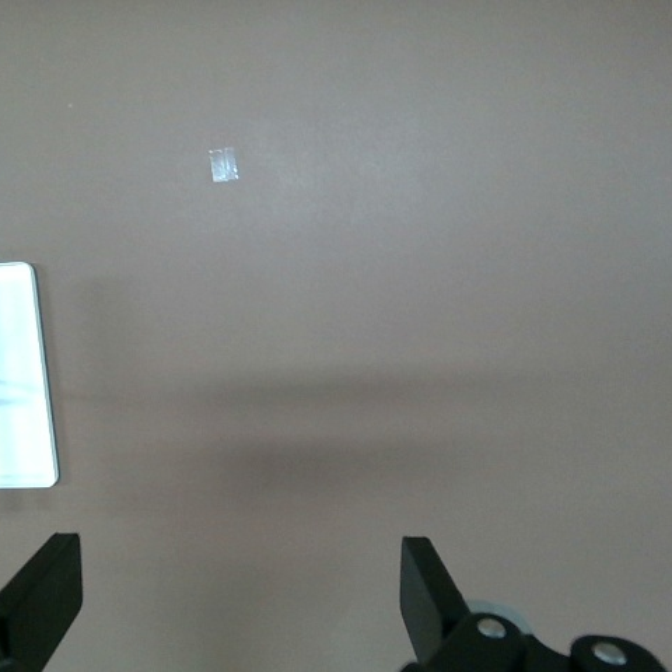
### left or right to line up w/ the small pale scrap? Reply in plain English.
Left for the small pale scrap.

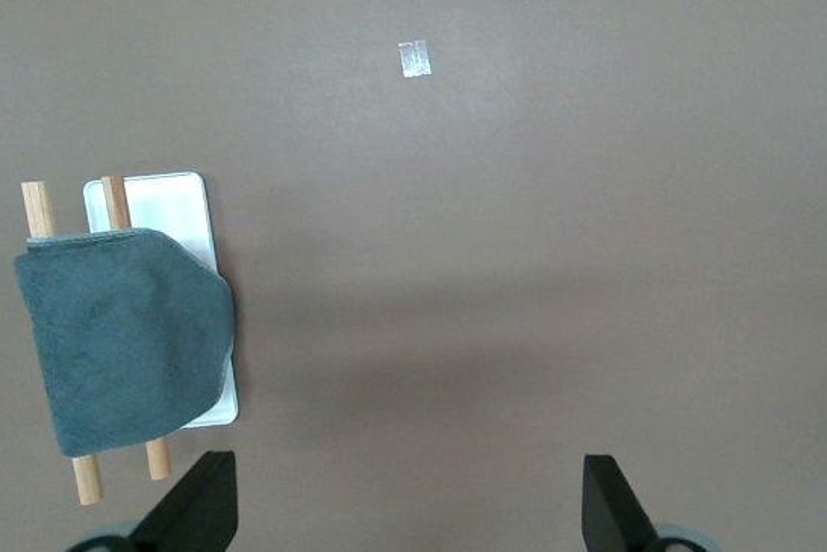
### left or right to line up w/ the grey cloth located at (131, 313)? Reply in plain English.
Left for the grey cloth.

